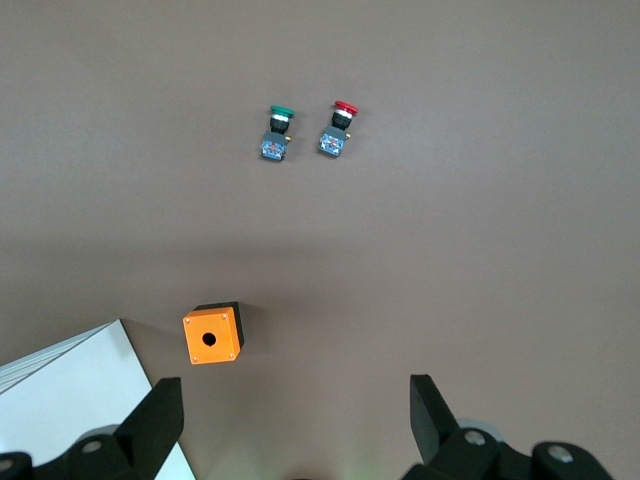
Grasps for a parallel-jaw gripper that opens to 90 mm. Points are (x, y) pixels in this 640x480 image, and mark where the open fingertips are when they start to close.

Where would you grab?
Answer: [[322, 123], [355, 137]]

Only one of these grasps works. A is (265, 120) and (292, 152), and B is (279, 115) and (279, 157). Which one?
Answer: A

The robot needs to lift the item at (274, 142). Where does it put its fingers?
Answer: [[261, 129], [297, 139]]

